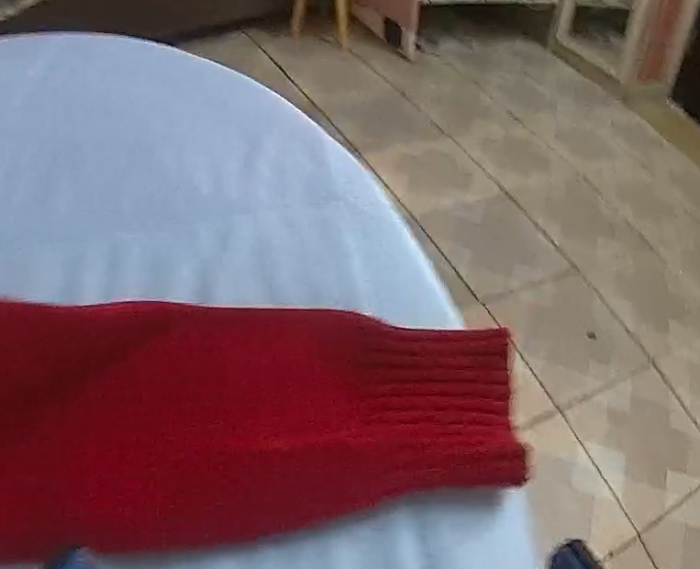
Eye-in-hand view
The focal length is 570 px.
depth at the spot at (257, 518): 0.6 ft
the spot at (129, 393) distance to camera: 0.6 ft
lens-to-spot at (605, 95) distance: 6.6 ft
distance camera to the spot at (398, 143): 5.3 ft
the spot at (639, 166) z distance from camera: 5.5 ft
